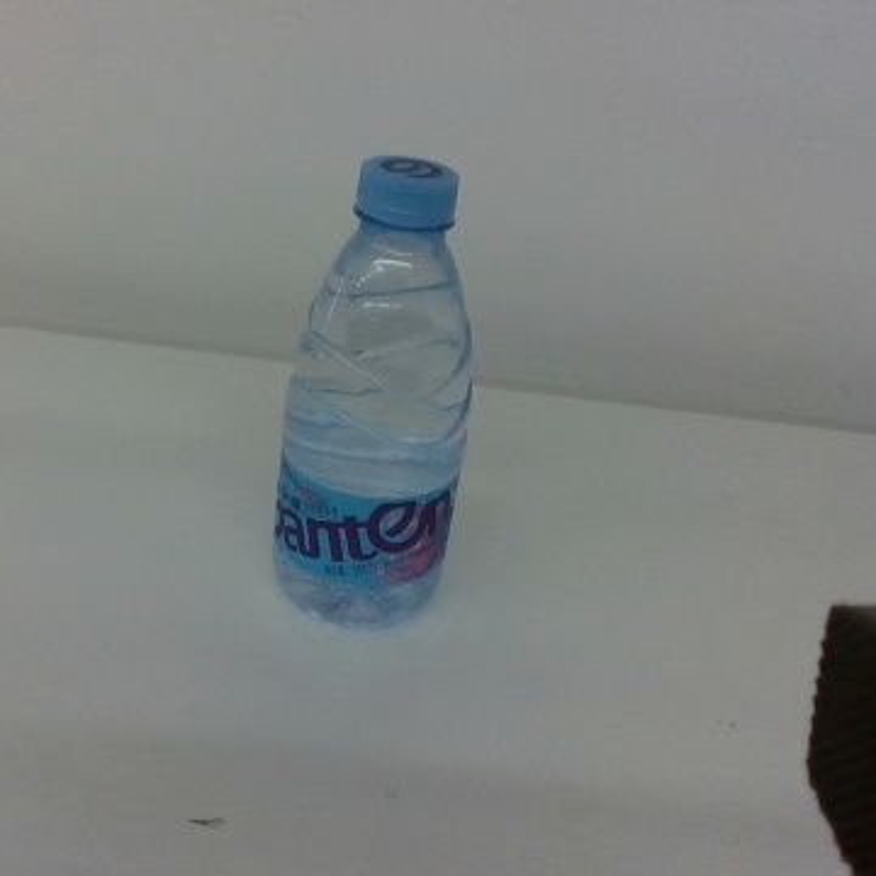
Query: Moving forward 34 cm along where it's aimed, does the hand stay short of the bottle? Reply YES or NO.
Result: NO
